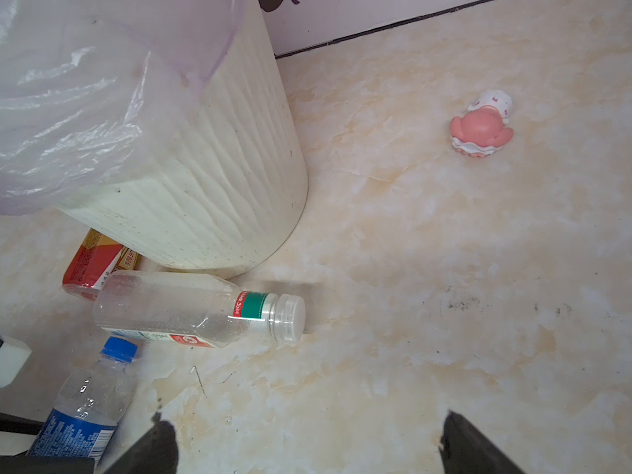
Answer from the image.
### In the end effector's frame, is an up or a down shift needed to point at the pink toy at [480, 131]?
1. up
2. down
1.

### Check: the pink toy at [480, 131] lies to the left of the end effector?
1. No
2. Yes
1.

